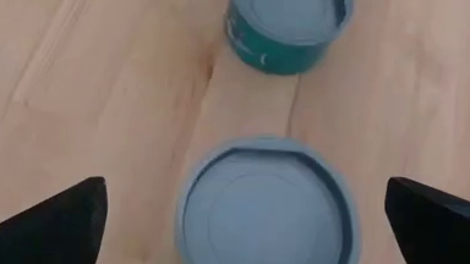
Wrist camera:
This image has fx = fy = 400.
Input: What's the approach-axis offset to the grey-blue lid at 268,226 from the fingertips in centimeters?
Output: Counting only the direction the gripper points, the grey-blue lid at 268,226 is ahead of the jaw tips by 2.4 centimetres.
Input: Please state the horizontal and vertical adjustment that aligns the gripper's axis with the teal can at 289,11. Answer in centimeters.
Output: To line the gripper up with the teal can at 289,11 in its own frame, it should move 2.8 centimetres right and 3.8 centimetres up.
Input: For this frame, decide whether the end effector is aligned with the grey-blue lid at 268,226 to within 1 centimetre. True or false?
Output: False
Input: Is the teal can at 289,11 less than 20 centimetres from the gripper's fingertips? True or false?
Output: True
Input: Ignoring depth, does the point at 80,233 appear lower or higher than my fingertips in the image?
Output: In the image, the point at 80,233 appears lower than the fingertips.
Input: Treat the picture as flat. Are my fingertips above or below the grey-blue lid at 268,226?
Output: The fingertips appear above the grey-blue lid at 268,226 in the picture.
